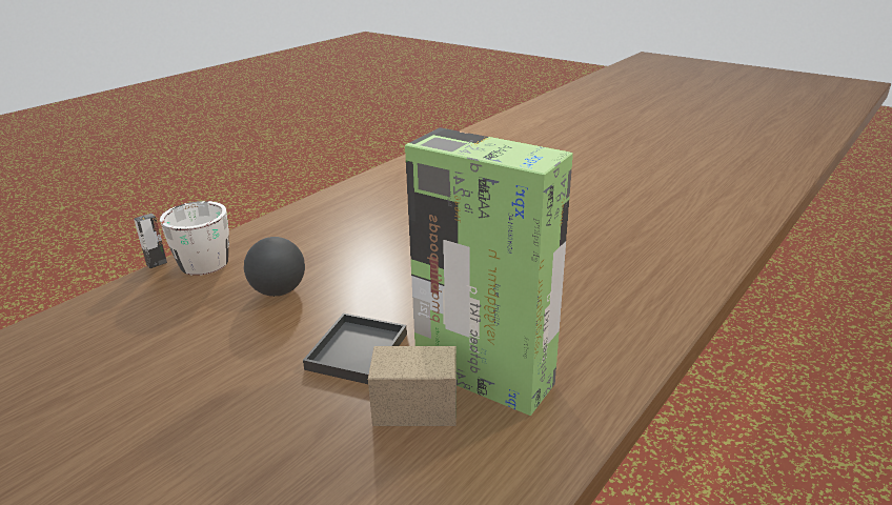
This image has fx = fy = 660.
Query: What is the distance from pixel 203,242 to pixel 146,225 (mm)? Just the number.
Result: 67
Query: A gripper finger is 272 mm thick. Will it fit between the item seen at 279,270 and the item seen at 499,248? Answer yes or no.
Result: No.
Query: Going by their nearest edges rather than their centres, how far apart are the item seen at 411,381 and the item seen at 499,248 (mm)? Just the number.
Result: 6
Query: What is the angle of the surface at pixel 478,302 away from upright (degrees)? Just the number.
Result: 0
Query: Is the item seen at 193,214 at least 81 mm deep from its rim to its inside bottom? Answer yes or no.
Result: No.
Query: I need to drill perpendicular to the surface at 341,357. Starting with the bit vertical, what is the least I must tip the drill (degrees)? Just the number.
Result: 0
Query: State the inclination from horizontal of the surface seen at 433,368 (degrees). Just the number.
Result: 0
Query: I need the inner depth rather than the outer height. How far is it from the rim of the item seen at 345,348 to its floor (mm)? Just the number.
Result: 8
